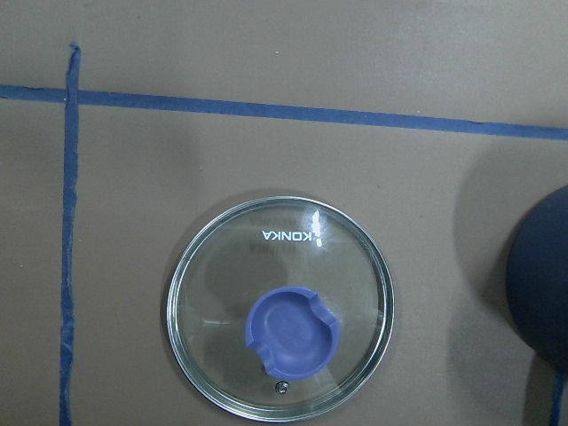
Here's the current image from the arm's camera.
the spot at pixel x=467, y=321 distance from viewpoint (m) ... 0.339
the spot at pixel x=322, y=279 depth (from camera) (m) ... 0.323
the spot at pixel x=120, y=49 depth estimate (m) ... 0.295
